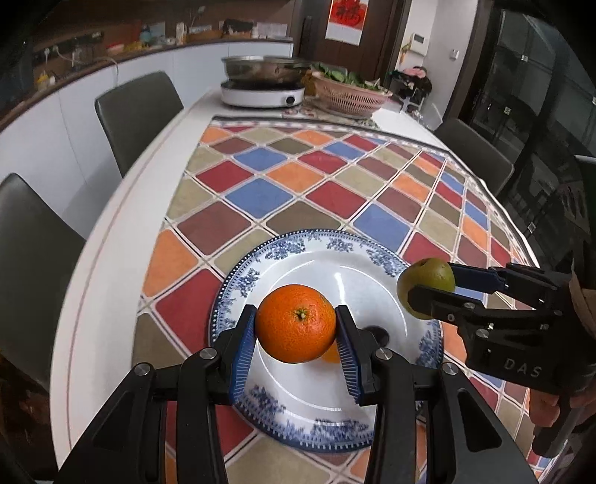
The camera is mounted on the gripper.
Verify: the surface at (306, 80) has smaller depth from the camera than the surface at (232, 152). Return a boolean. false
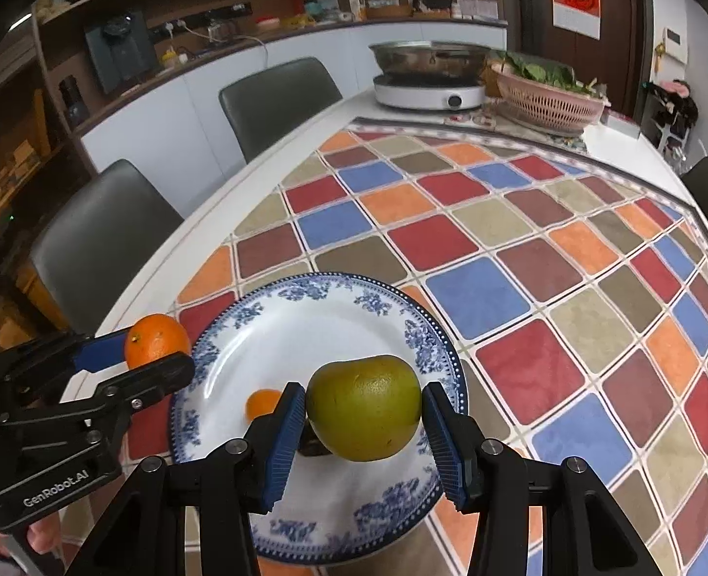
Verify: the surface at (255, 89) has smaller depth from the camera than the surface at (282, 321). Return a boolean. false
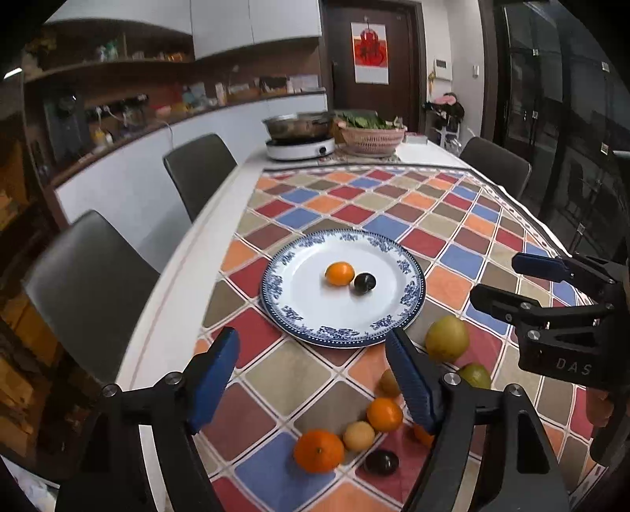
Verify: the surface at (214, 404) has smaller depth from the camera than the surface at (324, 464). Return a boolean. true
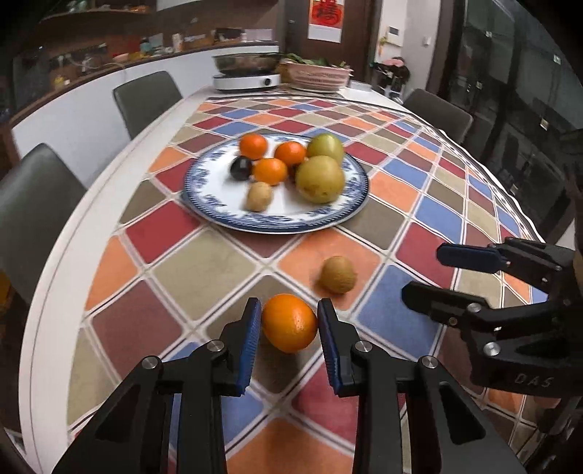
Verify: the surface at (130, 134) has smaller depth from the camera than the surface at (121, 228). Return a boolean. false
